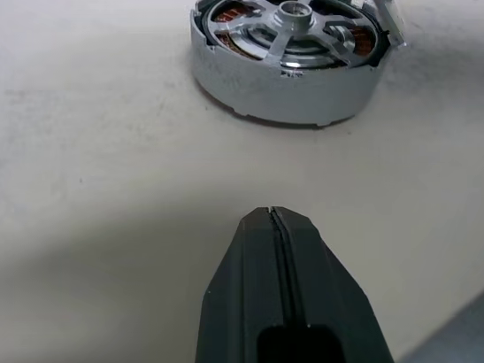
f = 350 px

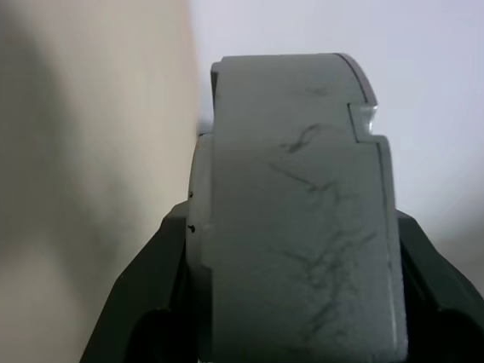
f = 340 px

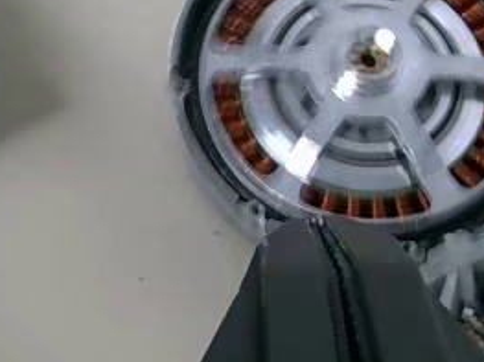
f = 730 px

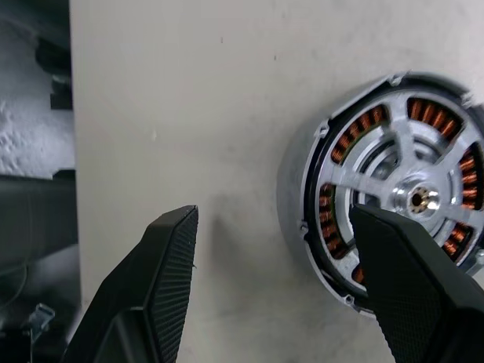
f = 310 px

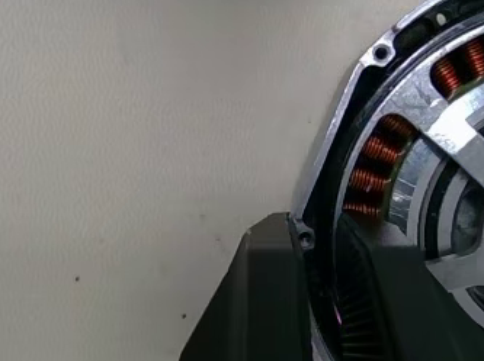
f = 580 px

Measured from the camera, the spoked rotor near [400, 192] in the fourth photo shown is 11.1cm away.
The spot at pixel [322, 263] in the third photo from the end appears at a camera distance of 8.1cm.
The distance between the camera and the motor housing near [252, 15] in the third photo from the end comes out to 18.7cm.
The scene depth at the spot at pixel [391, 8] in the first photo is 16.0cm.
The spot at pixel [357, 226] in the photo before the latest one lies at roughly 9.3cm from the camera.
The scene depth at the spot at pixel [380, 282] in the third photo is 7.6cm.
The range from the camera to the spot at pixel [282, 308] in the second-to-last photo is 13.1cm.
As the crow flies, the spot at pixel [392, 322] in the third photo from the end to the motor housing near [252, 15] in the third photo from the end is 13.0cm.
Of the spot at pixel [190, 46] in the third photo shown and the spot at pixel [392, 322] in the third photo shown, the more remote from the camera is the spot at pixel [190, 46] in the third photo shown.
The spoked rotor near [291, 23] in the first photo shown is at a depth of 15.5cm.
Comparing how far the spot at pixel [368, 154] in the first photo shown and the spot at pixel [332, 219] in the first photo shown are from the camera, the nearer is the spot at pixel [332, 219] in the first photo shown.
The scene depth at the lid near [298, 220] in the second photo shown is 5.8cm.
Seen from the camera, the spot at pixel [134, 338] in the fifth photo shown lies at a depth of 11.9cm.
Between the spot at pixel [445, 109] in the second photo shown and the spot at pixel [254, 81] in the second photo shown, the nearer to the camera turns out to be the spot at pixel [254, 81] in the second photo shown.
